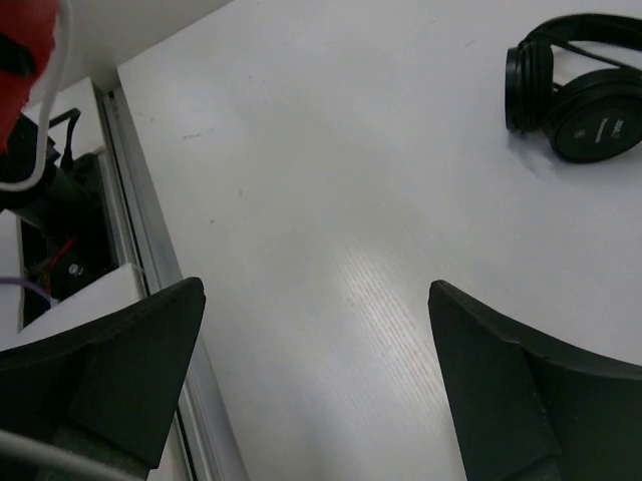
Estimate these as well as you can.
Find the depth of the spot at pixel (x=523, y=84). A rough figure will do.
It's 0.30 metres away.
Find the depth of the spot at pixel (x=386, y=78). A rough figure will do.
It's 0.43 metres away.
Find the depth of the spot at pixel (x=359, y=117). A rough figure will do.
It's 0.41 metres away.
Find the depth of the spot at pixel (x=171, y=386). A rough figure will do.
It's 0.12 metres away.
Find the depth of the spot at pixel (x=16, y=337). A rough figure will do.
It's 0.37 metres away.
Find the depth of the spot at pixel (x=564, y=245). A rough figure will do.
It's 0.28 metres away.
